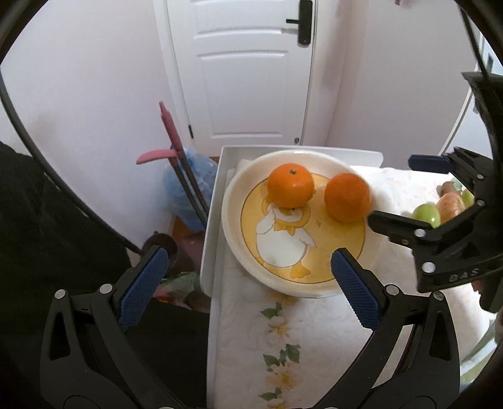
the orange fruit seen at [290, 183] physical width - 6 cm
